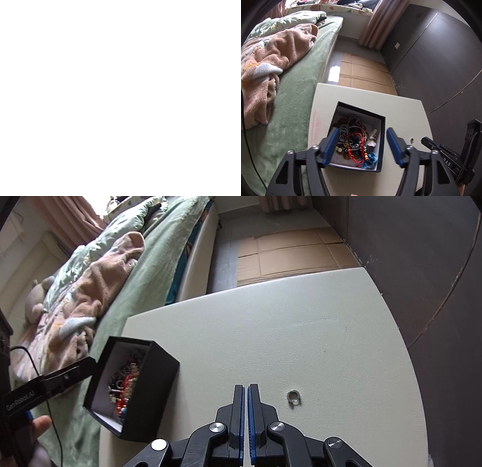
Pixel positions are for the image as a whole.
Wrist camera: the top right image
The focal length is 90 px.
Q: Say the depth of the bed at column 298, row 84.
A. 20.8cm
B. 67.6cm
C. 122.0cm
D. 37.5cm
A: A
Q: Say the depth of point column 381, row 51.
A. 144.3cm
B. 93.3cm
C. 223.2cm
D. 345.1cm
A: A
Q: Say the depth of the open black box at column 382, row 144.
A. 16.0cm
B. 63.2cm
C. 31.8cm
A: A
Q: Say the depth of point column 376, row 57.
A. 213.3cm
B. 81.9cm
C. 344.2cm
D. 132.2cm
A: D
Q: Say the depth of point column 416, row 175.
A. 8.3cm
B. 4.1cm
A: B
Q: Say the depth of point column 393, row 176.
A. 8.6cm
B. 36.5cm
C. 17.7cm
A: C
